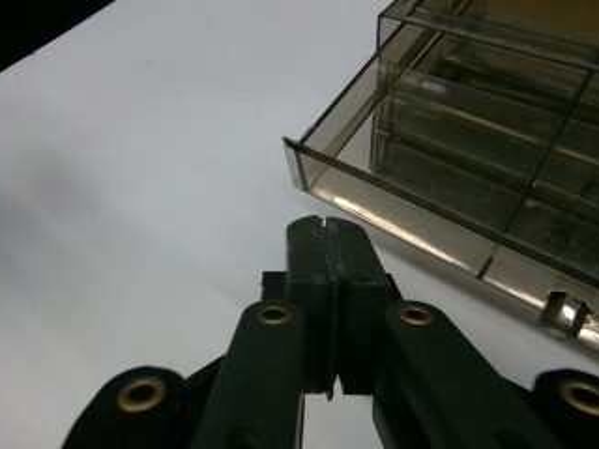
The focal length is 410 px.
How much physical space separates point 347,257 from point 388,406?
30 mm

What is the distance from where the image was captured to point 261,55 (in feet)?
1.11

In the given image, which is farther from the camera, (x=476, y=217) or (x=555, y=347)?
(x=476, y=217)

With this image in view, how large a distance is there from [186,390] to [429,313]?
0.139 ft

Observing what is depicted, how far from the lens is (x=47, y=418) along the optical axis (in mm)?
195

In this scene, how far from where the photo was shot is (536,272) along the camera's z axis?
117 millimetres

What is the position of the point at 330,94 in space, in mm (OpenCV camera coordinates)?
(23, -97, 304)

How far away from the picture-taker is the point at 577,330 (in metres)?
0.11

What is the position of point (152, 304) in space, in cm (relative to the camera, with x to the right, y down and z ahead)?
(-8.2, 4.4, 22.4)

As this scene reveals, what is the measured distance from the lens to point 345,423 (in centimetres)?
18.2

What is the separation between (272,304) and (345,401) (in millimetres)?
133

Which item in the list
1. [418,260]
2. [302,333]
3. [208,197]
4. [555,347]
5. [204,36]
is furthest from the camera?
[204,36]

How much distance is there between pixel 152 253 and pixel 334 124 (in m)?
0.14

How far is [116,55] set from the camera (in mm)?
364

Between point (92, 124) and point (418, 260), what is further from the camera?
point (92, 124)

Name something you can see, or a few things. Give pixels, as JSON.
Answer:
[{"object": "open drawer", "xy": [491, 169]}]

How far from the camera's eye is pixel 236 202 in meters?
0.26

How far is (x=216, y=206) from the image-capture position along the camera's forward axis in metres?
0.26
